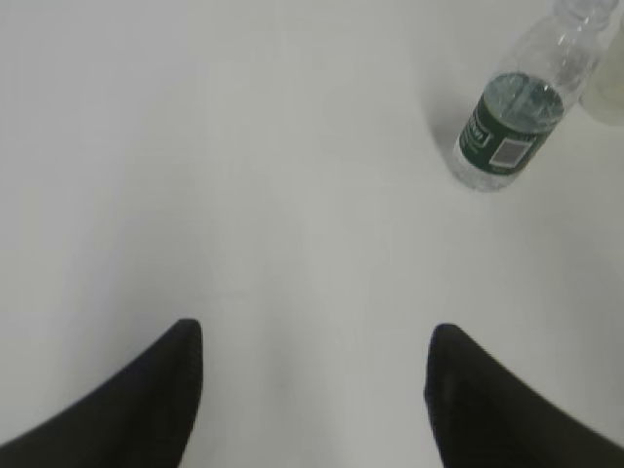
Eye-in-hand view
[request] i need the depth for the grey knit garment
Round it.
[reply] No grey knit garment in view, so I can't say.
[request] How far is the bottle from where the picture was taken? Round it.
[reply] About 32 centimetres.
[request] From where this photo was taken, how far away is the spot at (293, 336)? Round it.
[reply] Approximately 33 centimetres.
